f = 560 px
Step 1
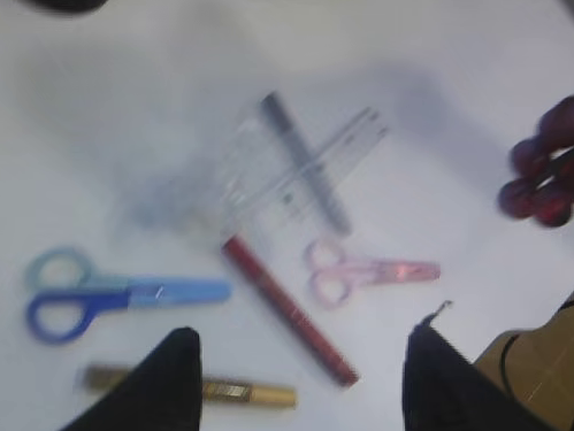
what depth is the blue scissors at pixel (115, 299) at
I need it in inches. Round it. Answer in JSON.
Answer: {"answer_in": 14}
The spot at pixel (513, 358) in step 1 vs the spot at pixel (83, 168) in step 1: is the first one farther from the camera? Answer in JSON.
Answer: {"answer": true}
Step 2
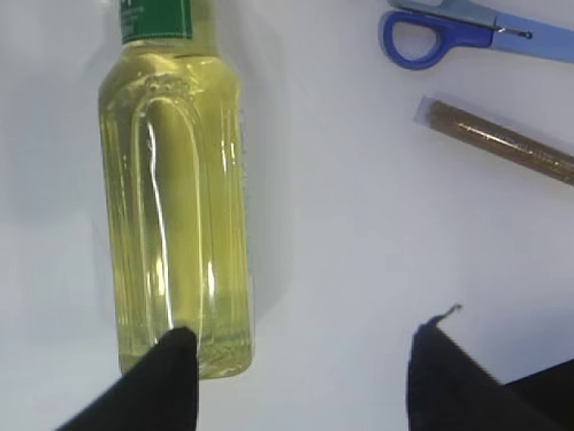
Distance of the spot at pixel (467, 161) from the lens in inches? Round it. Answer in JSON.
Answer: {"answer_in": 12}
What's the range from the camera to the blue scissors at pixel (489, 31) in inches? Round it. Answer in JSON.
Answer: {"answer_in": 11}
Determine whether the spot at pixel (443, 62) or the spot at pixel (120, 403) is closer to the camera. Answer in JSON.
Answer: {"answer": "spot at pixel (120, 403)"}
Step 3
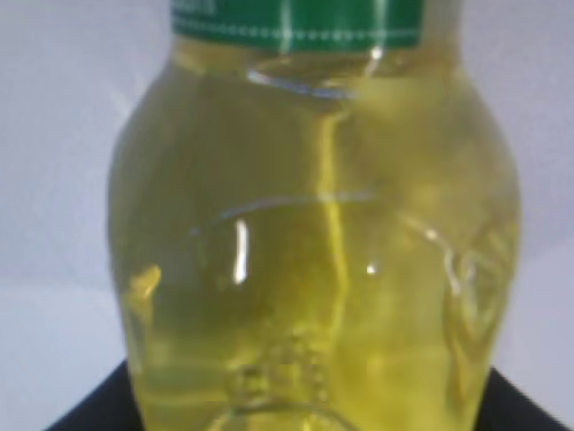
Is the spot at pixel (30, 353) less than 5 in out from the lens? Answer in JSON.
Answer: {"answer": false}
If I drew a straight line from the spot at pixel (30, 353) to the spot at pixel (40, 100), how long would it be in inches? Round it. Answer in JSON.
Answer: {"answer_in": 3}
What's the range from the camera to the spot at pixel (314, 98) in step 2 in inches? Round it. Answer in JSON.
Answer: {"answer_in": 12}
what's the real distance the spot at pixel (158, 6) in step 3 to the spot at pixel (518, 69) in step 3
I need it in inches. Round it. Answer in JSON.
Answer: {"answer_in": 3}
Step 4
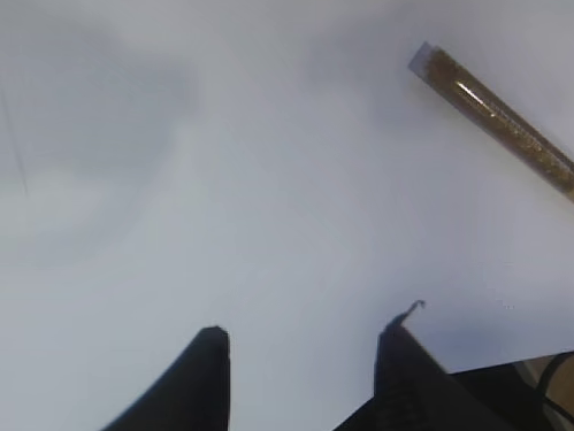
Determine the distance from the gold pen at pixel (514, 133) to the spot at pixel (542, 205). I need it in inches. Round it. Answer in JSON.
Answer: {"answer_in": 2}
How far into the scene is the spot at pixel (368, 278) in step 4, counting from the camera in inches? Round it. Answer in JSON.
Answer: {"answer_in": 11}
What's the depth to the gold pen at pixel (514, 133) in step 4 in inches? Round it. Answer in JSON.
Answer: {"answer_in": 10}
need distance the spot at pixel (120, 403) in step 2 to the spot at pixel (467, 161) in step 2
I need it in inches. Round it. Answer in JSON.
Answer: {"answer_in": 10}
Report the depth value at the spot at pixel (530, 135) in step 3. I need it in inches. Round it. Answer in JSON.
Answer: {"answer_in": 5}
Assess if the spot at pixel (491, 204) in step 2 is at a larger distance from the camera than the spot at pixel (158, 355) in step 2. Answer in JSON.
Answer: {"answer": true}
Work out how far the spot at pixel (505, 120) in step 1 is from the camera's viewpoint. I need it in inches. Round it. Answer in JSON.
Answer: {"answer_in": 24}
